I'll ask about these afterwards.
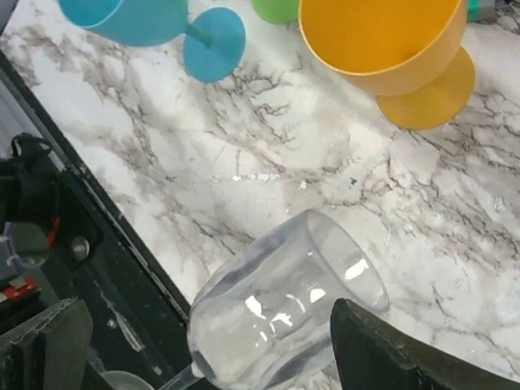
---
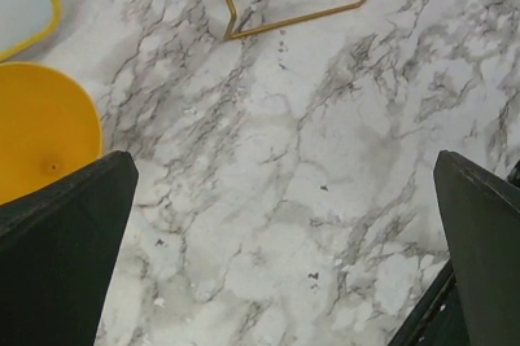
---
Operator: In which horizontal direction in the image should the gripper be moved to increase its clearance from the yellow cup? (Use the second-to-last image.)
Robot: Left.
